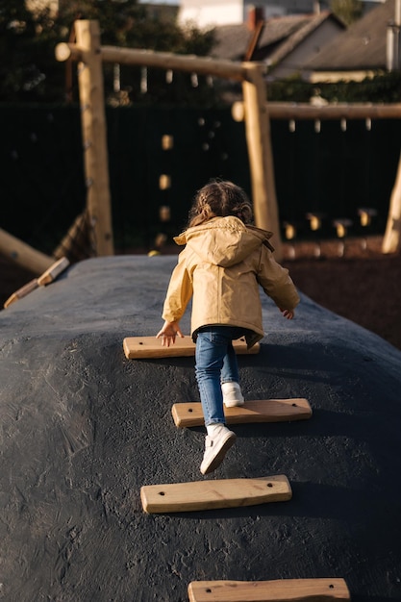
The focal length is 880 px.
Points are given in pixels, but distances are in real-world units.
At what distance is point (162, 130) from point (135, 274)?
9.42 m

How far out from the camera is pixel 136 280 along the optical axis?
729 centimetres

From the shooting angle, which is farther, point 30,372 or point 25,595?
point 30,372

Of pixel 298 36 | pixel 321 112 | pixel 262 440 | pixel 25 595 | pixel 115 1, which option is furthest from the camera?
pixel 298 36

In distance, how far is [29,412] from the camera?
4.70 meters

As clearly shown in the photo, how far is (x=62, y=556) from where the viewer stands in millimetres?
3926

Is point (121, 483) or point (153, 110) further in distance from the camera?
point (153, 110)

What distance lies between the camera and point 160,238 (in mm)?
14367

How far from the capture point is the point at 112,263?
26.9 feet

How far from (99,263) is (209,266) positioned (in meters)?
3.94

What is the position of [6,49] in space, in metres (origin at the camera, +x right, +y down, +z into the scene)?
(-4.69, -6.07, 21.25)

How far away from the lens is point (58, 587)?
3.81 m

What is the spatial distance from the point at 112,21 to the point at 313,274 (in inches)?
606

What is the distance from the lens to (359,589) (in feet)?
12.9

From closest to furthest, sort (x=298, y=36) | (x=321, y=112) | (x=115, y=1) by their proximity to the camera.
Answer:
(x=321, y=112) < (x=115, y=1) < (x=298, y=36)

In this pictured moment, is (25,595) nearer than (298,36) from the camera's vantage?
Yes

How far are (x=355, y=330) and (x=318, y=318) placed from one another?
345mm

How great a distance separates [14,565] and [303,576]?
1281mm

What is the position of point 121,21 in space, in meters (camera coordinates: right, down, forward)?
(-2.35, -8.33, 26.27)

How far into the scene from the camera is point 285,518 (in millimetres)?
4125

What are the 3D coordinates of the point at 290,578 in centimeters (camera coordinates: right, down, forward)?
(40, 123, 391)

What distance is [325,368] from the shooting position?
5160 mm

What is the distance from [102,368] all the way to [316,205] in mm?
13582
